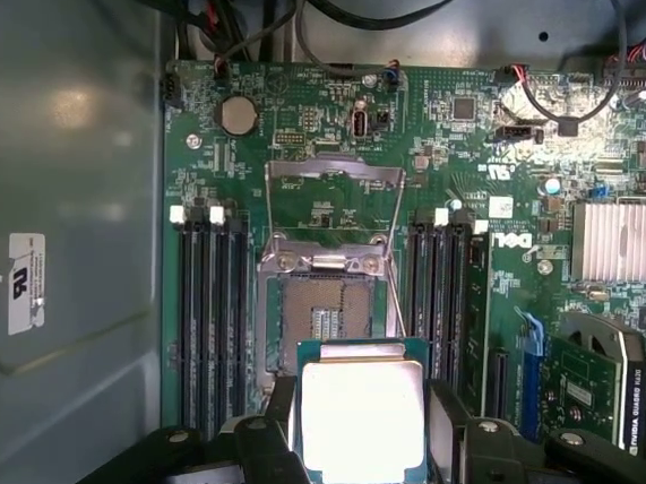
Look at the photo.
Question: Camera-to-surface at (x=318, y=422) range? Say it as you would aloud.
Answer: five inches

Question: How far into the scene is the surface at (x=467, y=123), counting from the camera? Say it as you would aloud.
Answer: ten inches

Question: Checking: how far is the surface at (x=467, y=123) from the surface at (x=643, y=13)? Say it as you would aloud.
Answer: five inches

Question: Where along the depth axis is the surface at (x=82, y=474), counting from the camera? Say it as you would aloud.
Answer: seven inches

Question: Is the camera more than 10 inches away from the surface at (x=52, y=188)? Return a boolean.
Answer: false

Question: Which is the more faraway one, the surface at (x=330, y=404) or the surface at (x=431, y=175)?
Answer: the surface at (x=431, y=175)

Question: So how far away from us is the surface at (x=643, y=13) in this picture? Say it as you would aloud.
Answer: ten inches

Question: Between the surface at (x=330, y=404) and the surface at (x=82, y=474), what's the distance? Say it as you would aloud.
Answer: four inches

